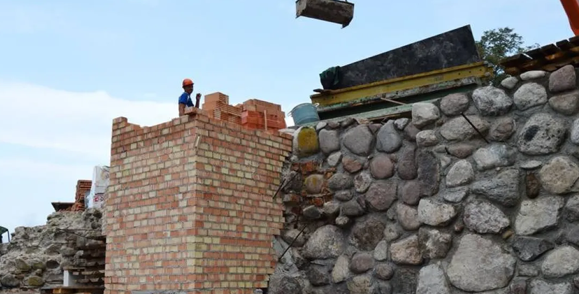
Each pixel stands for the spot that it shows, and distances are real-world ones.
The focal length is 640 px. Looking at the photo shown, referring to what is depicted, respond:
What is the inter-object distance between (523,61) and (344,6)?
2.52m

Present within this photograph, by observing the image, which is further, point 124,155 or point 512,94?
point 124,155

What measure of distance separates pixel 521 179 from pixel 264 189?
8.54 feet

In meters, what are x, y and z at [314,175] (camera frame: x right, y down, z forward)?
(0.27, 0.31, 6.95)

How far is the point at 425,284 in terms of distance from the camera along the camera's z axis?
19.4 ft

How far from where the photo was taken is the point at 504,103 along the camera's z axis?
5.77m

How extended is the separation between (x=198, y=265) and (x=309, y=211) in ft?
4.72

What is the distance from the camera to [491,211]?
18.4ft

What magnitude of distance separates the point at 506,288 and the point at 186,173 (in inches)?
121

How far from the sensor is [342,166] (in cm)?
679

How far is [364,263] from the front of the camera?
20.9ft

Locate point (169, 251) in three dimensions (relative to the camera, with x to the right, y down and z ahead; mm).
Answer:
(-1153, 1005, 6131)

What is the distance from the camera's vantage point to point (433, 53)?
7601 millimetres

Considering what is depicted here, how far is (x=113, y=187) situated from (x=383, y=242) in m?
2.90

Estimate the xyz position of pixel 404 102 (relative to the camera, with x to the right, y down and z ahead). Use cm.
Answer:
(134, -52, 744)

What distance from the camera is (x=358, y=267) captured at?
6.40 m

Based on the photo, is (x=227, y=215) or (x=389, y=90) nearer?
(x=227, y=215)

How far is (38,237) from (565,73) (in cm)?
845

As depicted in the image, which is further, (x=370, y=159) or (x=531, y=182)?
(x=370, y=159)

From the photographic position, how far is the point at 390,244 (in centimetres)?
623

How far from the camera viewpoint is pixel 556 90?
552 cm
